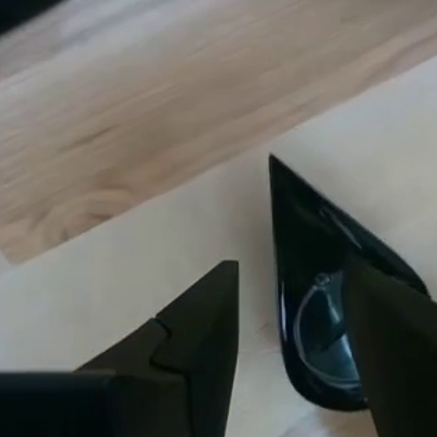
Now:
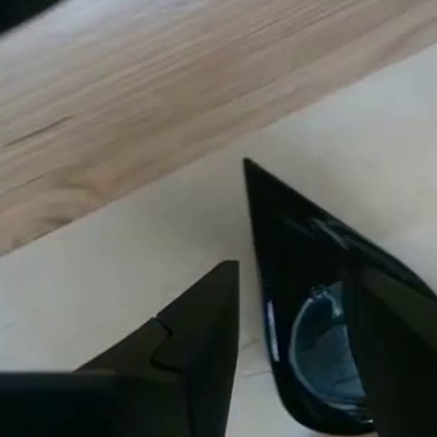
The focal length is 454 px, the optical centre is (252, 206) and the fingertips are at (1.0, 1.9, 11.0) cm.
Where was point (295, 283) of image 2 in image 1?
[303, 270]
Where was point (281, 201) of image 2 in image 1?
[298, 194]
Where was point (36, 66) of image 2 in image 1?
[85, 84]
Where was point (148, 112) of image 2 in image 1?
[181, 121]
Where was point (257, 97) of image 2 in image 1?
[273, 108]
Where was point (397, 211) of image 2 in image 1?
[392, 207]
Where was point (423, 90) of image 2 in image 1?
[414, 101]
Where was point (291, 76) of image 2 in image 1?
[302, 90]
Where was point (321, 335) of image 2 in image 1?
[324, 319]
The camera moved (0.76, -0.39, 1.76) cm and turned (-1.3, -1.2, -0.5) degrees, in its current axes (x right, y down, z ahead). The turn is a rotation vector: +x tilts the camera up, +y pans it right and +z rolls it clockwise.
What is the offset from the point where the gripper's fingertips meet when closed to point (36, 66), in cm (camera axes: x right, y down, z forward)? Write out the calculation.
Match in image 1: (85, 84)
Lens distortion: small
Corrected for the turn = (85, 84) rotated by (1.3, 1.2, 0.5) degrees = (96, 72)
Disparity in x = 96 - 36 = 60 px
Pixels from centre = 96 - 252 = -156 px
Depth = (focal length * move right - pixels from centre * move ahead) / disparity = (454 * 0.76 - (-156) * 1.76) / 60 = (345.04 - (-274.56)) / 60 = 619.6 / 60 = 10.3 cm
Right of the camera = (x - centre x) * depth / focal length = (36 - 252) * 10.3 / 454 = -4.9 cm
Down from the camera = (y - centre y) * depth / focal length = (66 - 206) * 10.3 / 454 = -3.2 cm
From the fingertips = (right, down, depth) - fingertips = (-4.9, -3.2, 10.3) - (1.0, 1.9, 11.0) = (-5.9, -5.1, -0.7) cm
Is that point where the fingertips would close? no
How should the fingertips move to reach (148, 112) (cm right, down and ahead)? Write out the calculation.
Match in image 1: (181, 121)
Lens distortion: small
Corrected for the turn = (181, 121) rotated by (1.3, 1.2, 0.5) degrees = (191, 110)
Disparity in x = 191 - 148 = 43 px
Pixels from centre = 191 - 252 = -61 px
Depth = (focal length * move right - pixels from centre * move ahead) / disparity = (454 * 0.76 - (-61) * 1.76) / 43 = (345.04 - (-107.36)) / 43 = 452.4 / 43 = 10.5 cm
Right of the camera = (x - centre x) * depth / focal length = (148 - 252) * 10.5 / 454 = -2.4 cm
Down from the camera = (y - centre y) * depth / focal length = (112 - 206) * 10.5 / 454 = -2.2 cm
From the fingertips = (right, down, depth) - fingertips = (-2.4, -2.2, 10.5) - (1.0, 1.9, 11.0) = (-3.4, -4.1, -0.5) cm
Is that point where the fingertips would close? no
